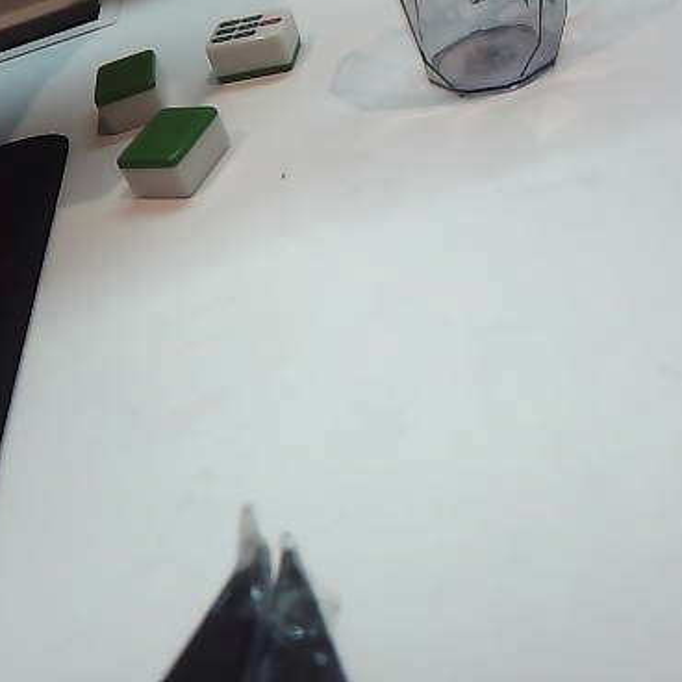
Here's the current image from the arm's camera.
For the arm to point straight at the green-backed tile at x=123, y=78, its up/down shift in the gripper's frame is 3 in down.
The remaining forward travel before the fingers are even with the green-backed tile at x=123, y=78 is 14 in.
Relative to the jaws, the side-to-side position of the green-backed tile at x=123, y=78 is 5 in to the left.
